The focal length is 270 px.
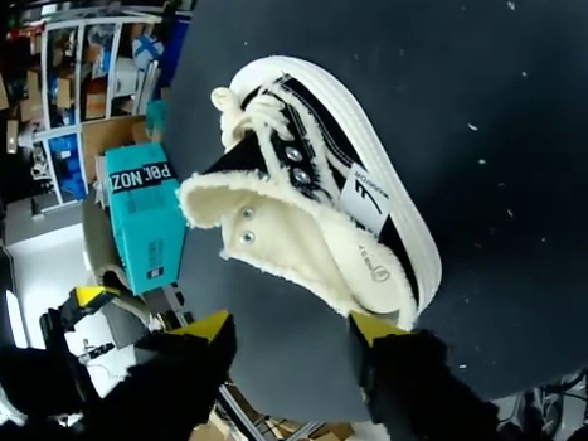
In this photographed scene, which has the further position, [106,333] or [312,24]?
[106,333]

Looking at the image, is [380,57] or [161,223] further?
[161,223]

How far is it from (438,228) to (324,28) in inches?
7.62

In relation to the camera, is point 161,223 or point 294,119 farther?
point 161,223

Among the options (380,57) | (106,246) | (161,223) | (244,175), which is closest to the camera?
(244,175)

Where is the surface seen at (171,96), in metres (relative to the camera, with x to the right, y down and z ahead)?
(-0.256, -0.260, 0.469)

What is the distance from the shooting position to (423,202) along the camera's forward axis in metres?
0.175

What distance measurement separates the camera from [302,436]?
1.057m

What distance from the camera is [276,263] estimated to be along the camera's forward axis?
18.9 cm

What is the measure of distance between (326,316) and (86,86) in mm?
3057

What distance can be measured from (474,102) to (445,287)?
0.443 feet

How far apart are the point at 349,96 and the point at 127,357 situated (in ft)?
10.784

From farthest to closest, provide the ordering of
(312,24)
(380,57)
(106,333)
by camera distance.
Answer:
(106,333), (312,24), (380,57)

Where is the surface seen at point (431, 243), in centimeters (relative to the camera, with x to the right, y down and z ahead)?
(9.1, 1.6, 15.8)

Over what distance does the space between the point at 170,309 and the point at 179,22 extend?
216.4cm

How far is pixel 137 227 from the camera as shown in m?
0.435

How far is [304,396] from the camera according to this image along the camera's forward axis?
1.217 feet

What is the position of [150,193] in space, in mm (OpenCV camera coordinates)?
(-283, -52, 465)

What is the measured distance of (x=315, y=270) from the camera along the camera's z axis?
19.3cm

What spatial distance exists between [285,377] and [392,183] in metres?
0.380

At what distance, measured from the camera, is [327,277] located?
194 mm

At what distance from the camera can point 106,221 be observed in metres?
1.687

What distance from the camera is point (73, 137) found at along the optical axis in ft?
6.698
